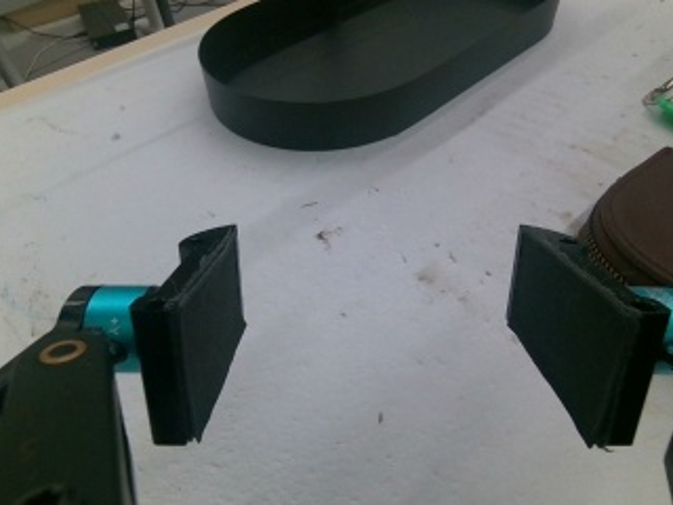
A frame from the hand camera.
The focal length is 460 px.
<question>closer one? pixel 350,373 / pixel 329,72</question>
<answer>Pixel 350,373.</answer>
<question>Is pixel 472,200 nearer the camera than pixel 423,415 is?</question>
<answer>Nope.</answer>
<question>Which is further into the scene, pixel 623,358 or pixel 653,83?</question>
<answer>Pixel 653,83.</answer>
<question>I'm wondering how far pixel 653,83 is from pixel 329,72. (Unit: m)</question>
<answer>0.207 metres.</answer>
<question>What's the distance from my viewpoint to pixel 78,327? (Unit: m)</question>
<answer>0.078 metres.</answer>
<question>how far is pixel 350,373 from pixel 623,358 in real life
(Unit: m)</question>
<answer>0.104 metres.</answer>
